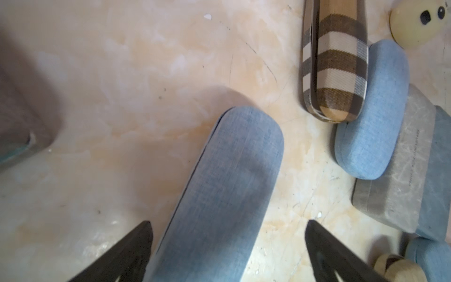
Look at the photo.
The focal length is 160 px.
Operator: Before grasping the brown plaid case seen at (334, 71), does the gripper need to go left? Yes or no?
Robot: no
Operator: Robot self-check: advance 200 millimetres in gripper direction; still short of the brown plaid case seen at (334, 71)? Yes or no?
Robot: no
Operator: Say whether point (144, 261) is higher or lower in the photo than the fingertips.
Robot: lower
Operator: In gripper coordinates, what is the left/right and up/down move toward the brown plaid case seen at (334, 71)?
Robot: 96 millimetres to the right / 75 millimetres up
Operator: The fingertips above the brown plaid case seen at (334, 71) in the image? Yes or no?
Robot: no
